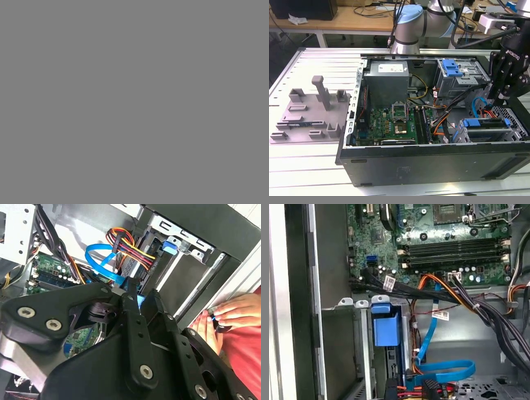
<question>Is the blue bracket @ x=385, y=329 more in the foreground than the surface at x=275, y=363? True or false?</question>
<answer>True</answer>
<question>Which is closest to the camera between the surface at x=297, y=333 and the surface at x=420, y=250? Reply in plain English.</question>
<answer>Closer: the surface at x=297, y=333</answer>
<question>Distance between the surface at x=420, y=250 and the surface at x=277, y=335 please
[millimetres] Reply in plain English.</question>
<answer>My estimate is 295 millimeters.</answer>
<question>What's the camera's distance to the surface at x=277, y=335, in millimetres? Reply in plain English.</question>
<answer>Roughly 397 millimeters.</answer>
